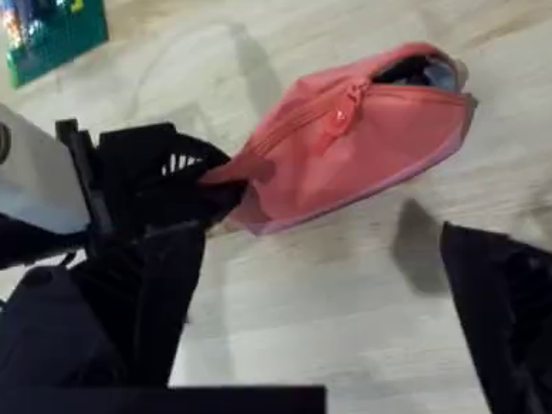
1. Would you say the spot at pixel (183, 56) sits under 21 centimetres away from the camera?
No
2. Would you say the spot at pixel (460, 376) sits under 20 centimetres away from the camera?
No
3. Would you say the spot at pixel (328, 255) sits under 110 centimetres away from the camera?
Yes
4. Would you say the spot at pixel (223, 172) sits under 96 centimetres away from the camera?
Yes
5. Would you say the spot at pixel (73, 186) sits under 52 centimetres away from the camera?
Yes
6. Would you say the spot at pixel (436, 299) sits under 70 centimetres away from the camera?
Yes
